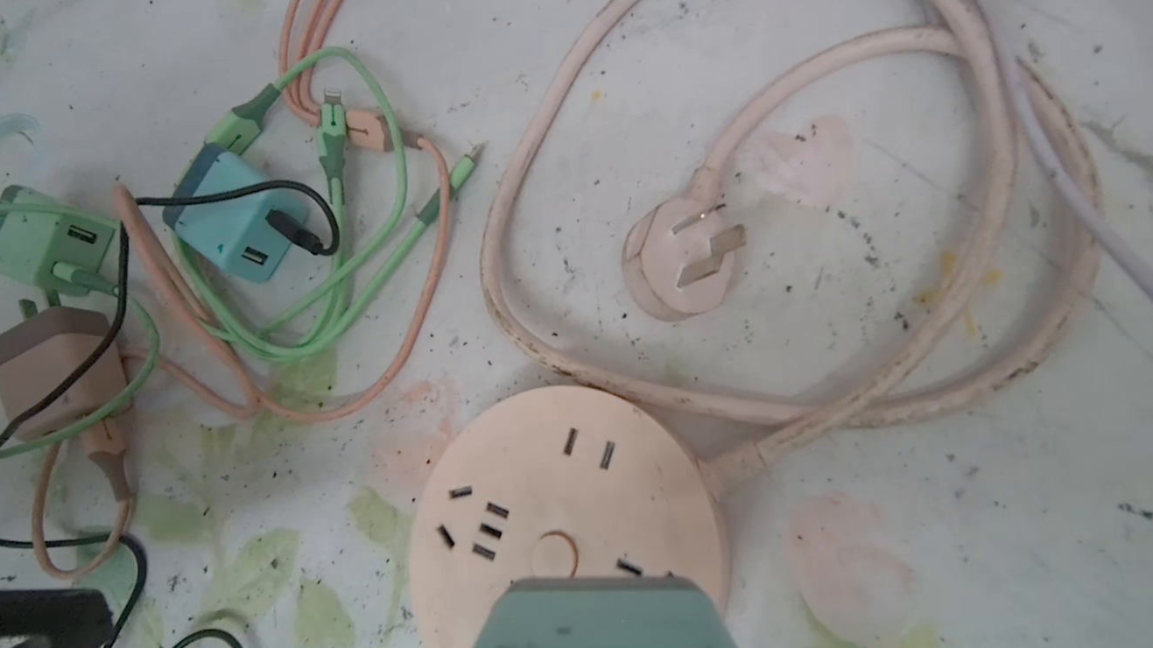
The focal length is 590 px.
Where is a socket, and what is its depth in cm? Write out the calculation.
Position in the image: (565, 488)
Endpoints: (411, 543), (705, 483)
Size in the image = √((705 - 411)² + (543 - 483)²) = 300 px
Real size ≈ 9.7 cm
Depth = focal length · real size / size in the image = 590 · 9.7 / 300 = 19.1 cm
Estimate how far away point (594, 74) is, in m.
0.241
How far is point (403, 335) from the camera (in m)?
0.243
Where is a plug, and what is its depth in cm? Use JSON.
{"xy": [29, 243], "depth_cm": 27.9}
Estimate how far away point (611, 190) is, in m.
0.229
